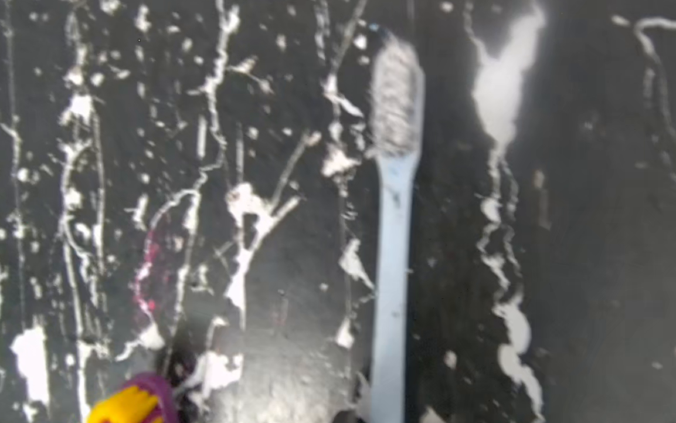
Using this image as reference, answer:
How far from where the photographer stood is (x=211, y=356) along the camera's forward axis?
0.325 feet

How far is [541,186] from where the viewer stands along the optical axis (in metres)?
0.076

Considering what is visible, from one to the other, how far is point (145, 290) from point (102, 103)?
4.1 centimetres

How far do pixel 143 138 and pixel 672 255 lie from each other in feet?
0.386

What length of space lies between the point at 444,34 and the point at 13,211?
10.9 centimetres

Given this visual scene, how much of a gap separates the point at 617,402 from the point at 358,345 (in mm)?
57

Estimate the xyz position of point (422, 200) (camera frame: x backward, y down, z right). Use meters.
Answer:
(-0.083, -0.002, 0.018)

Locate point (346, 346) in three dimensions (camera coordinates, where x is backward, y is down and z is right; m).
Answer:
(-0.090, 0.028, 0.003)

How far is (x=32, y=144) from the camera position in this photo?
10.6 cm

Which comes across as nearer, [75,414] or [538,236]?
[538,236]

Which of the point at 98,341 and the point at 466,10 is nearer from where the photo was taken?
the point at 466,10

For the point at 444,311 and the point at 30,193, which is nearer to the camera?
the point at 444,311

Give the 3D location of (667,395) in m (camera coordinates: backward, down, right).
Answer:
(-0.073, 0.036, 0.069)

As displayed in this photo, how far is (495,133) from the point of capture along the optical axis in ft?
0.254

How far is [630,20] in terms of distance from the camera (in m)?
0.069

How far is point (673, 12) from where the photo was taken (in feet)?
0.219

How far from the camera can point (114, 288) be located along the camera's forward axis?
104mm

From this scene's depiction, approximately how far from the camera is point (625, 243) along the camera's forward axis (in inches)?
2.87

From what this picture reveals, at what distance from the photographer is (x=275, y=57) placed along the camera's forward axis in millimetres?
89

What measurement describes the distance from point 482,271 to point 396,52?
0.153 feet
